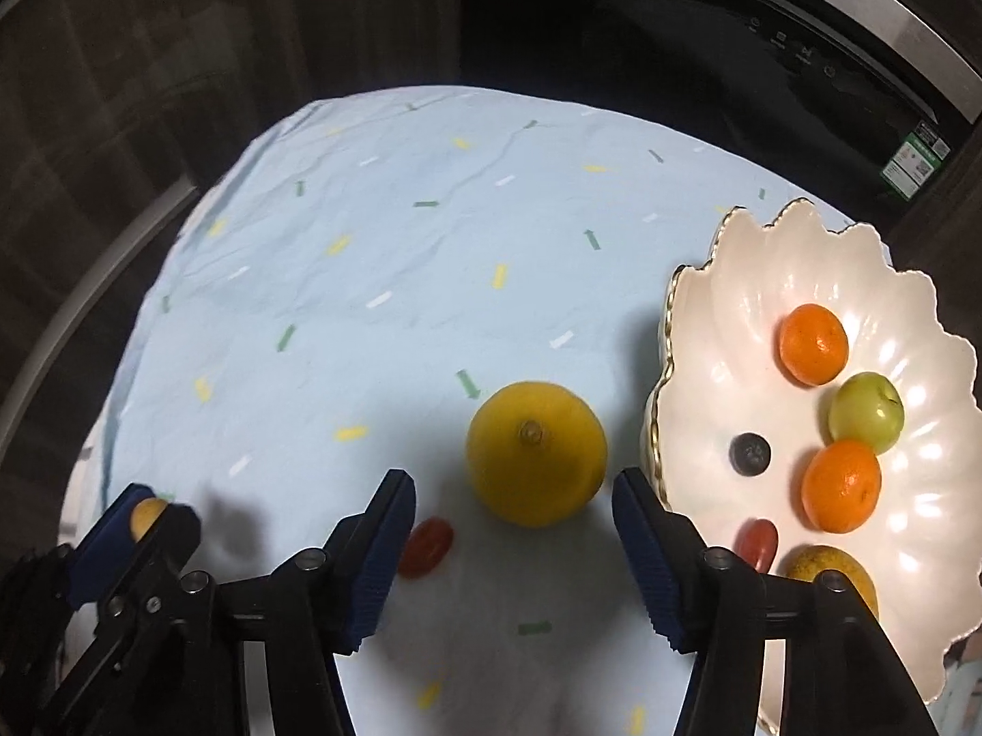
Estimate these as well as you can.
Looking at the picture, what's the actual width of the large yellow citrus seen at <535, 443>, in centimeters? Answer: roughly 5.1 cm
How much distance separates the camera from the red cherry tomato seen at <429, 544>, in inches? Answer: roughly 6.1 in
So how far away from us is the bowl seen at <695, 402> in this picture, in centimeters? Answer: roughly 17.7 cm
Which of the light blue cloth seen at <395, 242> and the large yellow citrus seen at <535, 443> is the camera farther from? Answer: the light blue cloth
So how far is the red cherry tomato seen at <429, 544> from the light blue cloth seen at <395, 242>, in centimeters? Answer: roughly 16.1 cm
